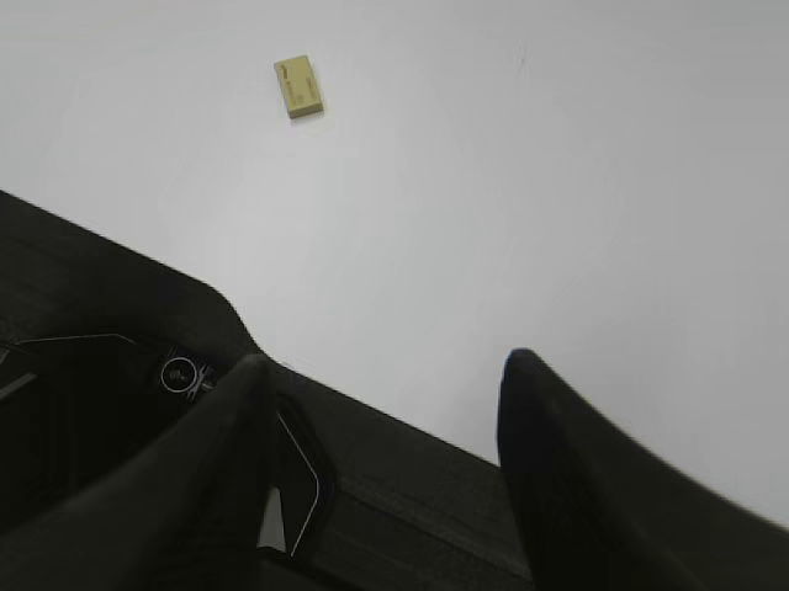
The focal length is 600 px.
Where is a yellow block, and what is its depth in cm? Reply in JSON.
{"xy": [297, 86], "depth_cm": 36.1}
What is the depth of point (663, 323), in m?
0.356
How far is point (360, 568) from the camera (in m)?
1.050
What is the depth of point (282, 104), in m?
0.371
